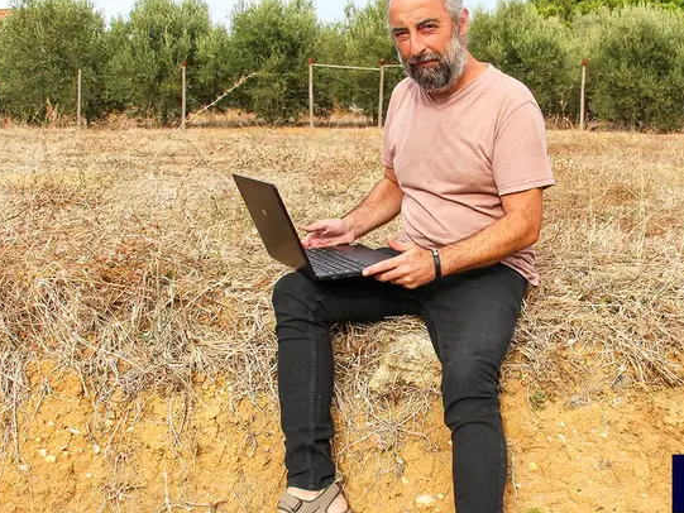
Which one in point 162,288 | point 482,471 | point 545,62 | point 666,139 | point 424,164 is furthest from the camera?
point 545,62

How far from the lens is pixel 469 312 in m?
2.32

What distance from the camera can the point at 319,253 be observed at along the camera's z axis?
2.74 m

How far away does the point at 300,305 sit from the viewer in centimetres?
252

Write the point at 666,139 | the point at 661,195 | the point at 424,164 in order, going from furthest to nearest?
the point at 666,139 > the point at 661,195 > the point at 424,164

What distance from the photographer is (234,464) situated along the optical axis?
8.92ft

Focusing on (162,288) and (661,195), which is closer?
(162,288)

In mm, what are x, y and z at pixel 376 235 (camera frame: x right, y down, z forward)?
(199, -119, 4216)

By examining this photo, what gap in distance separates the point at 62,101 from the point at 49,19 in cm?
189

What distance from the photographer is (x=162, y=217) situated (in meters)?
4.13

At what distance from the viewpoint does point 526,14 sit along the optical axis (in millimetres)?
18056

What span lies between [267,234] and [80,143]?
5.24 meters

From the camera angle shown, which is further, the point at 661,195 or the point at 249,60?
the point at 249,60

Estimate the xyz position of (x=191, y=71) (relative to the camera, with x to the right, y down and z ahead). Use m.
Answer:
(-3.57, -4.45, 18.38)

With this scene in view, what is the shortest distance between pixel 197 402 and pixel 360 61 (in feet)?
55.5

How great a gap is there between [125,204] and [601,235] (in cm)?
248

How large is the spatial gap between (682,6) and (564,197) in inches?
1493

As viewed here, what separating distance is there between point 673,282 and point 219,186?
3.64 meters

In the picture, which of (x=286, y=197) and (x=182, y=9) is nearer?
(x=286, y=197)

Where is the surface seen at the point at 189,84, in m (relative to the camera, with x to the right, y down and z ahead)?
(-3.64, -4.16, 18.45)

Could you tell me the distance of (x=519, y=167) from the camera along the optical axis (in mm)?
2310

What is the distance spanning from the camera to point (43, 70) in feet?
59.5

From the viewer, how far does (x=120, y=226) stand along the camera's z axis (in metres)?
3.65
